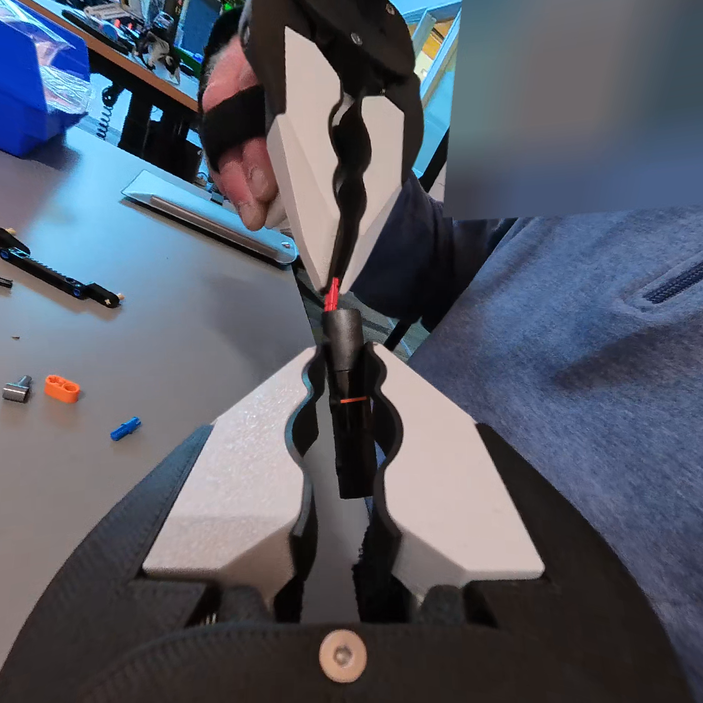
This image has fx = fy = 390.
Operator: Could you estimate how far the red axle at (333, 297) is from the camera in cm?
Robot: 15.4cm
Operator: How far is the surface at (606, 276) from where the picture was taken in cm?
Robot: 21.5cm
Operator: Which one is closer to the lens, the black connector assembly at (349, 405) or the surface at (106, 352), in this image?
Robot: the black connector assembly at (349, 405)
